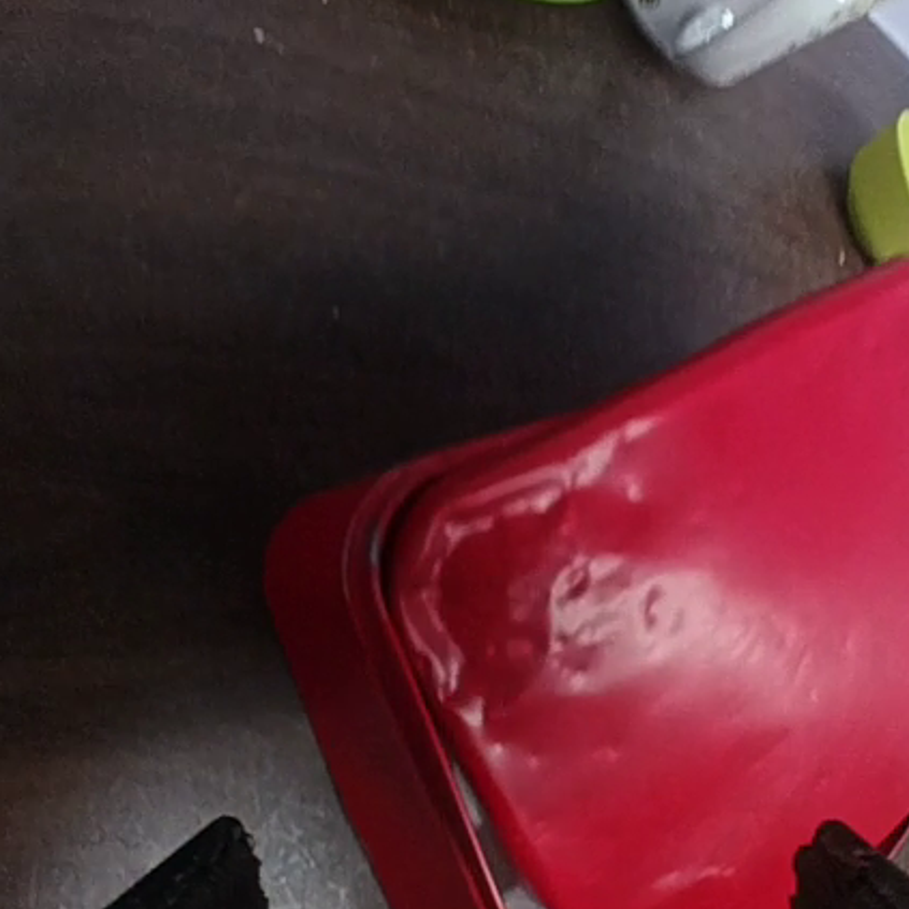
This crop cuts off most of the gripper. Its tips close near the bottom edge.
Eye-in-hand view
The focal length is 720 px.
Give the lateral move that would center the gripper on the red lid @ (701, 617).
Approximately 3.5 centimetres to the right.

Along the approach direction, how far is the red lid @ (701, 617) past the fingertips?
About 5.9 centimetres, forward only.

